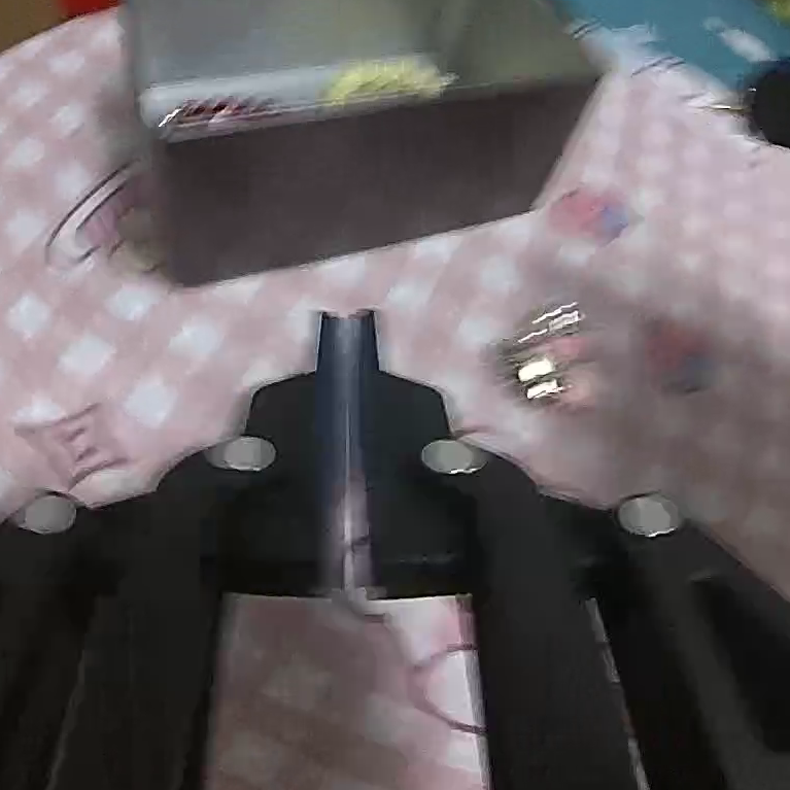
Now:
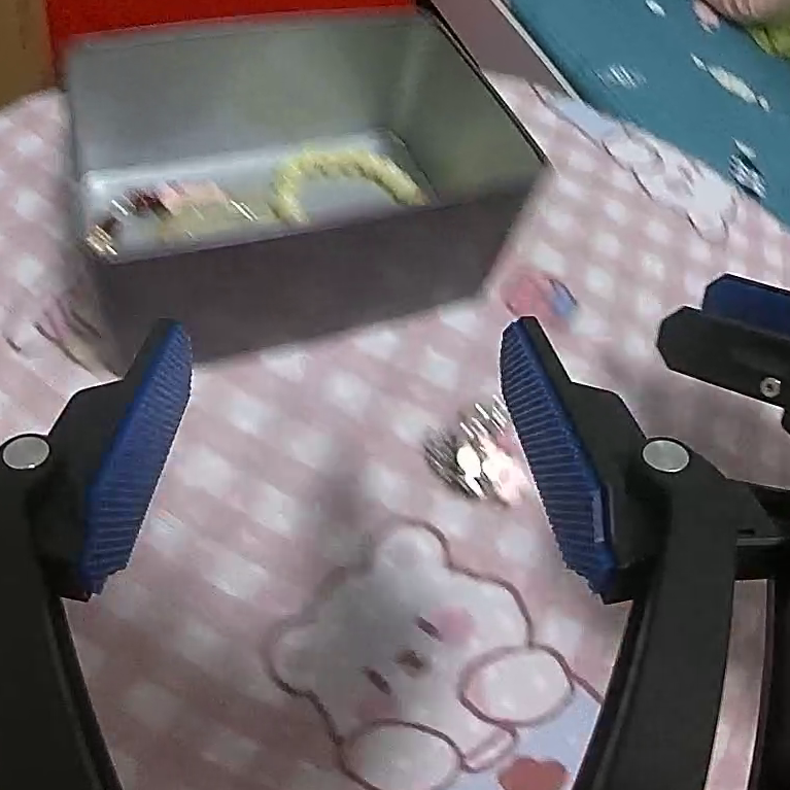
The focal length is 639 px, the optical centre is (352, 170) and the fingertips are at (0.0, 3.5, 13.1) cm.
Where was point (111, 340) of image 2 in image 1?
[165, 241]
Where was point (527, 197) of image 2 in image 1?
[582, 110]
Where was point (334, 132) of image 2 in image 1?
[384, 52]
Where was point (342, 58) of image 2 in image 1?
out of view
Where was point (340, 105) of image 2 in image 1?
[391, 24]
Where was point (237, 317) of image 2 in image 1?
[302, 216]
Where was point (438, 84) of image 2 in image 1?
[489, 1]
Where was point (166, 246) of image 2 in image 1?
[247, 123]
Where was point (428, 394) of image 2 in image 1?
[488, 302]
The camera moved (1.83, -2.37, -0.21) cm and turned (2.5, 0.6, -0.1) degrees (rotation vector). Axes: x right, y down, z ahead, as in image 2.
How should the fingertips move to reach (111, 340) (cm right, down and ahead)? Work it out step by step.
Match in image 1: (165, 241)
Lens distortion: too large to triangulate
Depth ≈ 17.8 cm
Right of the camera ≈ -7.3 cm
Down from the camera ≈ 5.1 cm
From the fingertips = (right, down, depth) − fingertips = (-7.3, 5.1, 17.8) − (0.0, 3.5, 13.1) = (-7.3, 1.6, 4.7) cm
Would the fingertips close on that exact spot? no
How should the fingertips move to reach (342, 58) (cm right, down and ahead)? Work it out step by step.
Match in image 1: out of view, so can't triangulate
Depth ≈ 25.4 cm
Right of the camera = (x − centre x) × depth / focal length = (342 − 352) × 25.4 / 639 = -0.4 cm
Down from the camera = (y − centre y) × depth / focal length = (58 − 170) × 25.4 / 639 = -4.5 cm
From the fingertips = (right, down, depth) − fingertips = (-0.4, -4.5, 25.4) − (0.0, 3.5, 13.1) = (-0.4, -8.0, 12.3) cm
Would the fingertips close on that exact spot? no
